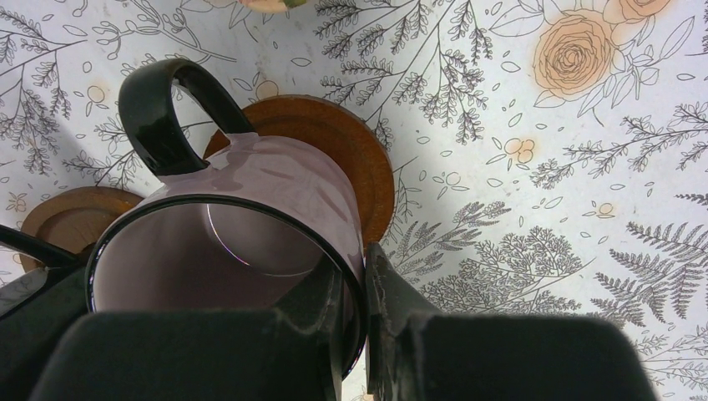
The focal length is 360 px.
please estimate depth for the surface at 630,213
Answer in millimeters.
213 millimeters
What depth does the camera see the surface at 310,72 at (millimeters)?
186 millimeters
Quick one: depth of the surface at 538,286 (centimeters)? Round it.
24 centimeters
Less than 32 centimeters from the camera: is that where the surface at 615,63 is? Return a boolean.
true
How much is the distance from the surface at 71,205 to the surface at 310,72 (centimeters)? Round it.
16 centimeters
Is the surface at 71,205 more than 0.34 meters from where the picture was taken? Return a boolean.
false
